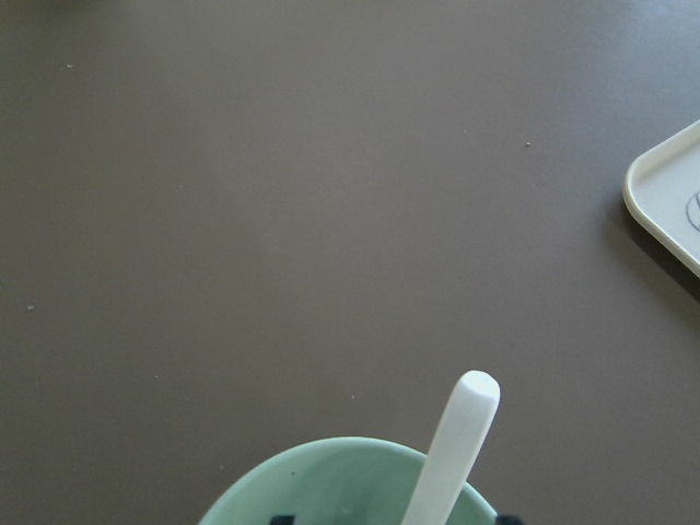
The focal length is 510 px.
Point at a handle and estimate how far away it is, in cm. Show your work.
Location: (454, 450)
Endpoints: (431, 444), (475, 461)
Size in pixels = √((475 - 431)² + (461 - 444)²) = 47 px
Actual size ≈ 1.7 cm
Depth = focal length × actual size / size in pixels = 510 × 1.7 / 47 = 18.4 cm
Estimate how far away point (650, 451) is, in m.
0.242
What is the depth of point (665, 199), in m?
0.307
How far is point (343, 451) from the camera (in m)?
0.205
